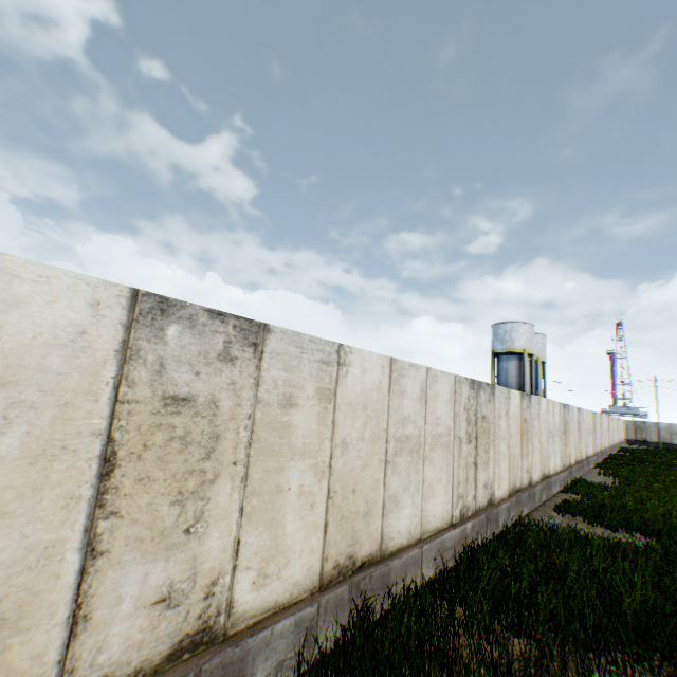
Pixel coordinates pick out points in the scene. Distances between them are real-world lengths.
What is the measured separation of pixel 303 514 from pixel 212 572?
3.60 ft

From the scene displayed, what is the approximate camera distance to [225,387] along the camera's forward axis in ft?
10.6

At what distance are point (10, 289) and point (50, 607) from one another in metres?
2.09

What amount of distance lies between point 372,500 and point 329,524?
0.89 m

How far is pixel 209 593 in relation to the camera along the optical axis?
3002 mm

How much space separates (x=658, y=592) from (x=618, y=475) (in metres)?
17.7

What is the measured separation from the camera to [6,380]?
212cm

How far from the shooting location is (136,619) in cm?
258

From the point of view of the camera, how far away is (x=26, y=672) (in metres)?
2.12

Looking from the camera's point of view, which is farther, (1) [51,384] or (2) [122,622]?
(2) [122,622]

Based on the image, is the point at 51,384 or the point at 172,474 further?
the point at 172,474

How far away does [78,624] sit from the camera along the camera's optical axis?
2318 mm

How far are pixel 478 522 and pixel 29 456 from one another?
8067 millimetres

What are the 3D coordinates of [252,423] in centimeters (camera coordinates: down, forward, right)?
(86, 342, -87)

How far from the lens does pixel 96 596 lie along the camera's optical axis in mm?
2400

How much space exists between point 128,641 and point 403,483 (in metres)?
3.89

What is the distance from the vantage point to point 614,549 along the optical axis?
7461 mm

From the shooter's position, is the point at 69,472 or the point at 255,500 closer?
the point at 69,472

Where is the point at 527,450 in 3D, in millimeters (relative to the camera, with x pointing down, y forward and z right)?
(3580, 10859, 6057)

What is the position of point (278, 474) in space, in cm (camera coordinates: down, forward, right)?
(145, 362, -64)

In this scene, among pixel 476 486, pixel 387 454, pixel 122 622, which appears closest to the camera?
pixel 122 622

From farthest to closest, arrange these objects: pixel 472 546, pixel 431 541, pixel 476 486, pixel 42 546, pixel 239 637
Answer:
pixel 476 486, pixel 472 546, pixel 431 541, pixel 239 637, pixel 42 546

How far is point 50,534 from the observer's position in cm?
224
